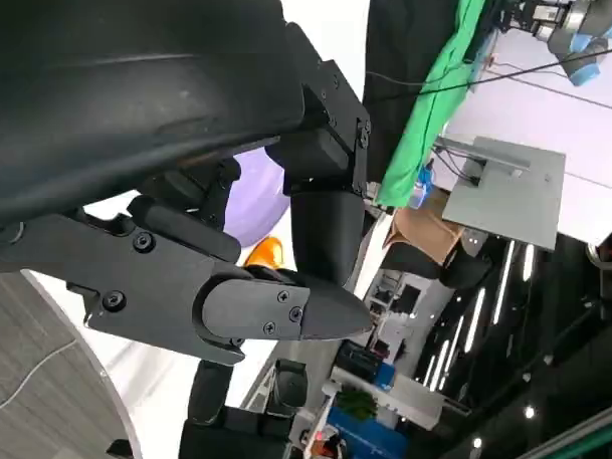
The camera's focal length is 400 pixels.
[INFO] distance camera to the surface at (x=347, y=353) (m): 5.52
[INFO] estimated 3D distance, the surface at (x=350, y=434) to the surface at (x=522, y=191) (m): 4.70
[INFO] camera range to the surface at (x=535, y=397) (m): 3.43
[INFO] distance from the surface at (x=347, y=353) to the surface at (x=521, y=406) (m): 2.40
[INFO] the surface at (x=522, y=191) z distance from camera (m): 1.33
